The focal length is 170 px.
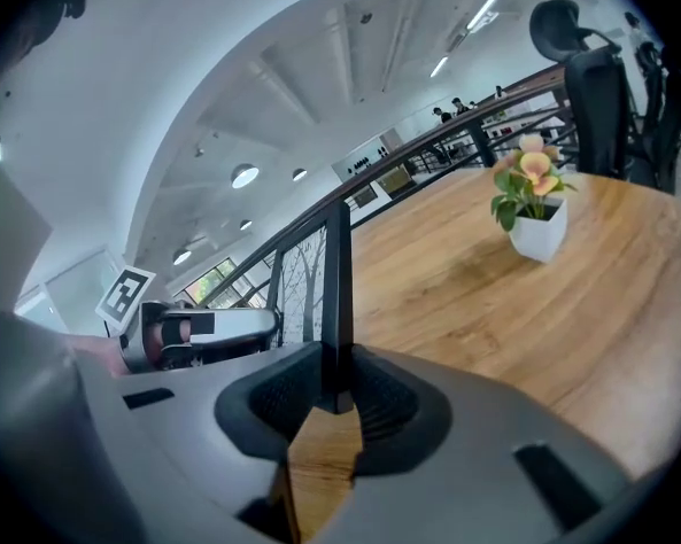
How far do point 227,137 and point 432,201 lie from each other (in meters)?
4.07

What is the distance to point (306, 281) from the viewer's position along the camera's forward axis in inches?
5.47

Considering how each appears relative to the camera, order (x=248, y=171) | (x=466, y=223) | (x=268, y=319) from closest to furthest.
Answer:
(x=268, y=319) < (x=466, y=223) < (x=248, y=171)

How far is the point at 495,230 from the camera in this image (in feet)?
0.83

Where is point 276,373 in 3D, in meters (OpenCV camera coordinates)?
(-0.028, 0.046, 0.070)

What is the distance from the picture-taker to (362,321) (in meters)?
0.29

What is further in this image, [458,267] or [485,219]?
[485,219]

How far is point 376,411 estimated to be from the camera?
7.9cm

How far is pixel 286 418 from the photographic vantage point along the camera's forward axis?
2.81 inches

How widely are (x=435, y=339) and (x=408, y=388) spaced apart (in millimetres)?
158

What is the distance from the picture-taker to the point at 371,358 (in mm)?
89

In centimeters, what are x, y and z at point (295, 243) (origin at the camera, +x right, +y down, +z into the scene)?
(-4.3, -2.7, 16.0)

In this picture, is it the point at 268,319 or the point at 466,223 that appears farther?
the point at 466,223

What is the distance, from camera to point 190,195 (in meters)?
3.05

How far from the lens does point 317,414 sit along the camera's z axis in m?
0.19

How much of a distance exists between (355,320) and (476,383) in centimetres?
25.9

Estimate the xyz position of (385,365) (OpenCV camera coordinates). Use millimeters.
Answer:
(22, 47, 80)

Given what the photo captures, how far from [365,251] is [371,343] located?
1.114 ft

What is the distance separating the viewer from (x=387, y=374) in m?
0.07

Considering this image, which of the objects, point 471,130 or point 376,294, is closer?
point 376,294

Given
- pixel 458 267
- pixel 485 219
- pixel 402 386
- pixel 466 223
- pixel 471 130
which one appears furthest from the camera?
pixel 471 130

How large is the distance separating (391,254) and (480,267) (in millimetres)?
226

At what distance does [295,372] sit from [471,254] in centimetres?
30.8
